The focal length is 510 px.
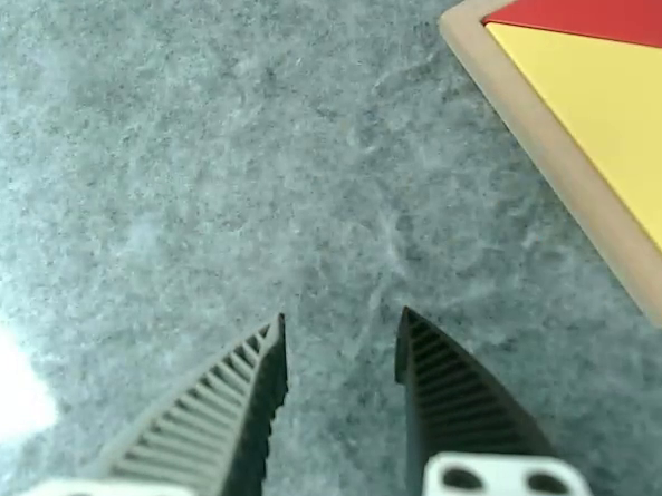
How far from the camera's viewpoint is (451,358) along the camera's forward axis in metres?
0.107

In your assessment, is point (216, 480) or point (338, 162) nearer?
point (216, 480)

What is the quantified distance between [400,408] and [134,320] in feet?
0.288

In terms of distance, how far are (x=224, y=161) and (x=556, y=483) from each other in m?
0.137

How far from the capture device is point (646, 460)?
13.4 centimetres

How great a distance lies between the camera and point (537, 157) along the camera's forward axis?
15.3 cm

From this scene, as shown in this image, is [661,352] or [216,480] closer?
[216,480]

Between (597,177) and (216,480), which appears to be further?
(597,177)

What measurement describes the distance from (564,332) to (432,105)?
8.0 centimetres

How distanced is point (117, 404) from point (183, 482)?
9.5 cm

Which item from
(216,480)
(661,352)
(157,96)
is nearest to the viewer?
(216,480)

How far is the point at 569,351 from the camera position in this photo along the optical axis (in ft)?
0.464

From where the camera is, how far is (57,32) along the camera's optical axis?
202 millimetres

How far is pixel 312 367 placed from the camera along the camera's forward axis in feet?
0.501

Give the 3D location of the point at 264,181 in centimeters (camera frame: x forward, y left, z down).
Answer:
(16.9, 2.2, -2.2)

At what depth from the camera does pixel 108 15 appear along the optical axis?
0.199m

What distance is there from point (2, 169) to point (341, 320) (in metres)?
0.140

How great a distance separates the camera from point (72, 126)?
189 millimetres

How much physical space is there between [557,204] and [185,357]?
12.2cm

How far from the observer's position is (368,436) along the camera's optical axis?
0.145 metres

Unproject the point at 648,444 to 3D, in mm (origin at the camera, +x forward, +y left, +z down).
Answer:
(135, -83, 51)

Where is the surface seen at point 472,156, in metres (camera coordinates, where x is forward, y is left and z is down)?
(0.157, -0.044, -0.028)

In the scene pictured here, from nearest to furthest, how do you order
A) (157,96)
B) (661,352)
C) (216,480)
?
(216,480), (661,352), (157,96)
